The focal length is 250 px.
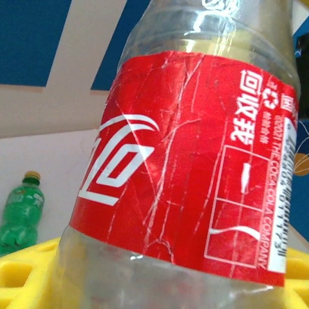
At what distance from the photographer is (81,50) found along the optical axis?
567 millimetres

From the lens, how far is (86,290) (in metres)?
0.06

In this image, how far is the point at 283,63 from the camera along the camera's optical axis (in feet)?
0.23

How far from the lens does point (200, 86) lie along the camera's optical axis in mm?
65

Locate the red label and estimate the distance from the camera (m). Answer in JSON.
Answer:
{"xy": [190, 180], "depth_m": 0.059}

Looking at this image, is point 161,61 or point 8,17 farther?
point 8,17

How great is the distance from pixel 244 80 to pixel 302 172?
2.235 ft

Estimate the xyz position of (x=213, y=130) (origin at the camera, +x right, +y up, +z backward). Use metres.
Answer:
(0.014, 0.006, -0.062)

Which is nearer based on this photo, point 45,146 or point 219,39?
point 219,39

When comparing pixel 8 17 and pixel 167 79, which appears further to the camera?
pixel 8 17

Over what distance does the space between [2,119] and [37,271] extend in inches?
23.38

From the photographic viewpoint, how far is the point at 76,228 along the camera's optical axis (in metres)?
0.07

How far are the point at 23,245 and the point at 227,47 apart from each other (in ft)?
1.39

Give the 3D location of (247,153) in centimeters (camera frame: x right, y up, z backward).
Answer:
(2.3, 0.0, -6.3)

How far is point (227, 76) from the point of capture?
0.07 metres

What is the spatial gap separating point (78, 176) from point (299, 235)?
59.1 cm

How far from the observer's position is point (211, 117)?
6.3 centimetres

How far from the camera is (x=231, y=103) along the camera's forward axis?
0.06 metres

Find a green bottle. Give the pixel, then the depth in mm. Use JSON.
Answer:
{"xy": [19, 212], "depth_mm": 404}
